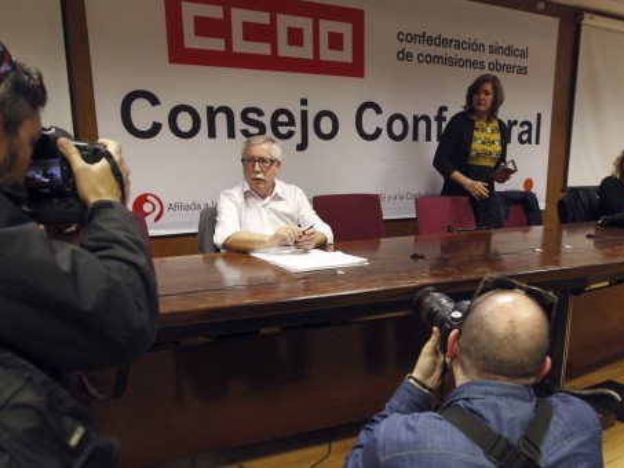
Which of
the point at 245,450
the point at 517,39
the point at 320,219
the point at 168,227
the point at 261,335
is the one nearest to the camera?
the point at 261,335

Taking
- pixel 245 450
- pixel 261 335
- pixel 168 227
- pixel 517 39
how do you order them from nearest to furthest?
pixel 261 335
pixel 245 450
pixel 168 227
pixel 517 39

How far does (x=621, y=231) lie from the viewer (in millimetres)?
2449

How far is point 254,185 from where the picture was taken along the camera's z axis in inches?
94.4

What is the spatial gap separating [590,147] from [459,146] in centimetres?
206

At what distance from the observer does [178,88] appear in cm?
308

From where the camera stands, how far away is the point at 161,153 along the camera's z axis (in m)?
3.11

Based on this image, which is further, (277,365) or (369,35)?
(369,35)

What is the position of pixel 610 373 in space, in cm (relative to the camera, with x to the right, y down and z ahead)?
(155, 73, 236)

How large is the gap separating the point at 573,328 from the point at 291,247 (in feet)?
4.16

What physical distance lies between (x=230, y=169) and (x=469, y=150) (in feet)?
5.36

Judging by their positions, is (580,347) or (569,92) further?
(569,92)

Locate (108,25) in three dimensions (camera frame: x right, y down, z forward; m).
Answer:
(-1.15, -1.19, 2.92)

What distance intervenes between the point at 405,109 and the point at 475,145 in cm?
70

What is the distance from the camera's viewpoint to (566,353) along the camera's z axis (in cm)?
192

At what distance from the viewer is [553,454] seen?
692mm

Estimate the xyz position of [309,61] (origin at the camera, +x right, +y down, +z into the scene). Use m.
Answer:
(-0.01, -1.18, 3.33)

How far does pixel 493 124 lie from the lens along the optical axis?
10.8 feet

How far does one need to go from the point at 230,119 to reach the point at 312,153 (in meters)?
0.60

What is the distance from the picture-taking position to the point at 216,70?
3138mm

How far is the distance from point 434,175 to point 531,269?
2367mm

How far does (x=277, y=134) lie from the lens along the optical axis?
337 centimetres

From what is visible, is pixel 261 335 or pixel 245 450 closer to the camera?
pixel 261 335
